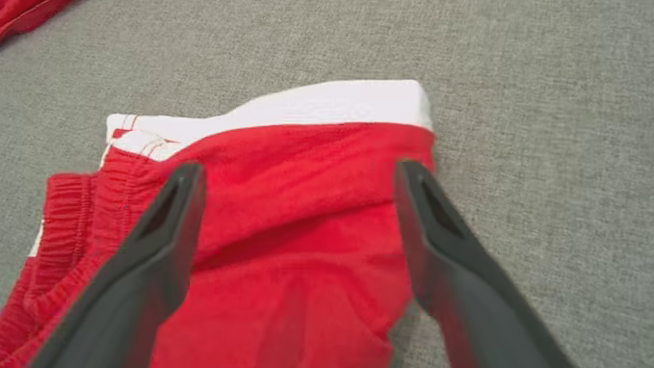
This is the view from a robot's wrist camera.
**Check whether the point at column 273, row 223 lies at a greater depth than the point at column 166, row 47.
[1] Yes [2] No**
[2]

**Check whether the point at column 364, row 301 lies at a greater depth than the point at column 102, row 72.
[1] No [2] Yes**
[1]

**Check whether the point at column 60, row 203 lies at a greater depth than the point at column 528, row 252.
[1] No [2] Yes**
[2]

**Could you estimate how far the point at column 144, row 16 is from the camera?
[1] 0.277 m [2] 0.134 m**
[1]

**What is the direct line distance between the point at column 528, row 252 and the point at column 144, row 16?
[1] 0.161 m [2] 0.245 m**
[2]

